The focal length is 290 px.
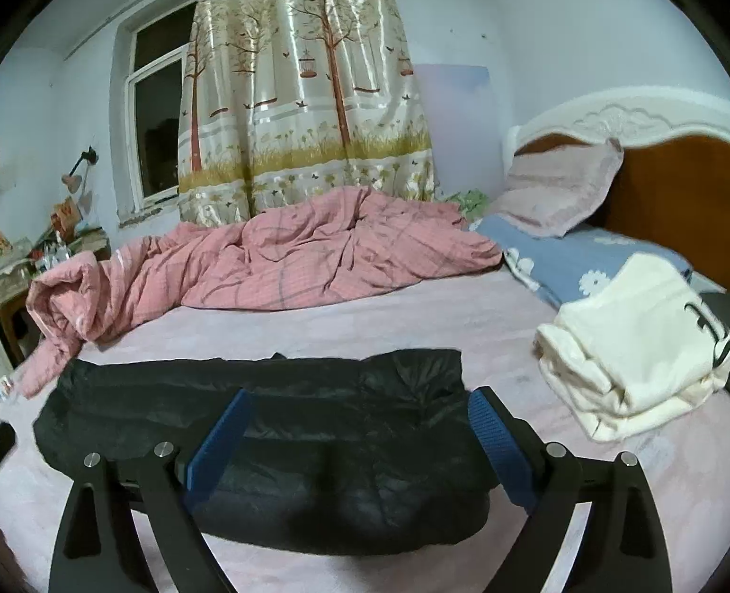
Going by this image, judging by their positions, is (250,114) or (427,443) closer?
(427,443)

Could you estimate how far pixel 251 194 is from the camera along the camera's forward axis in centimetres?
121.3

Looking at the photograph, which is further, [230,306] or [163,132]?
[163,132]

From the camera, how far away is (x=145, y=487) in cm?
4.5

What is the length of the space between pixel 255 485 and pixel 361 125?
1291mm

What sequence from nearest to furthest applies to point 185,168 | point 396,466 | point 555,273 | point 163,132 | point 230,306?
1. point 396,466
2. point 555,273
3. point 230,306
4. point 185,168
5. point 163,132

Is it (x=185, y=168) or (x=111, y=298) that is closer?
(x=111, y=298)

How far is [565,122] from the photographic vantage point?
727 mm

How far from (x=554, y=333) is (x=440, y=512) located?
0.249 meters

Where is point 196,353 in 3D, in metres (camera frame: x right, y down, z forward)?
(-0.319, 0.106, 0.478)

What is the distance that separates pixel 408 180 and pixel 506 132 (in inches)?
23.71

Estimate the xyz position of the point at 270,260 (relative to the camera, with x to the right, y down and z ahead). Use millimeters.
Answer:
(-251, -98, 741)

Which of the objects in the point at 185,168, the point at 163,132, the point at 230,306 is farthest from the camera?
the point at 163,132

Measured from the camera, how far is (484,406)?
96 millimetres

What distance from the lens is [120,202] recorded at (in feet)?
4.121

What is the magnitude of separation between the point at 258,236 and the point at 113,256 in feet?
1.599

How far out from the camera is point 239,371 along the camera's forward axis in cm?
24.9

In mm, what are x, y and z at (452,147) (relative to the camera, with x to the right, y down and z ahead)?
(424, -722, 1228)

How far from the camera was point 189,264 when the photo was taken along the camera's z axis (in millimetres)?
703

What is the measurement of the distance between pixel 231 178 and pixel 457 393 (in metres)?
1.271

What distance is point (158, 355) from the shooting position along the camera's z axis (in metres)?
0.477

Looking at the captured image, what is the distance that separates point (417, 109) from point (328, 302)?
42.48 inches

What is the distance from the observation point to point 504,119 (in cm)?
115.5
